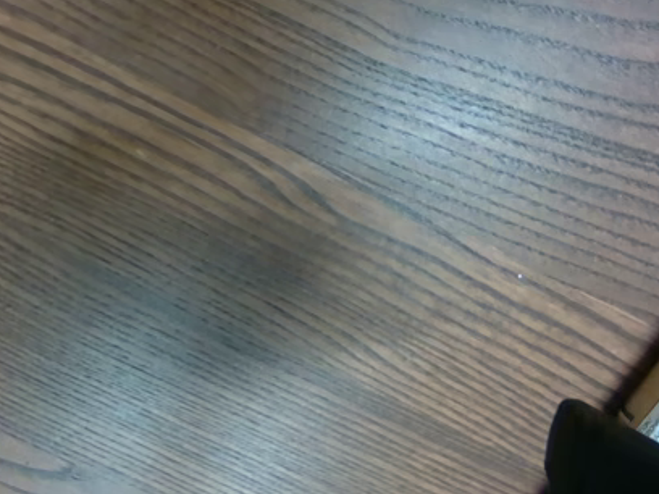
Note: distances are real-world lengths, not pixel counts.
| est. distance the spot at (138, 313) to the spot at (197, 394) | 4.2 centimeters. |
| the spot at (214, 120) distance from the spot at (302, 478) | 15.5 centimeters. |
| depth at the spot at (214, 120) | 18.7 centimeters. |
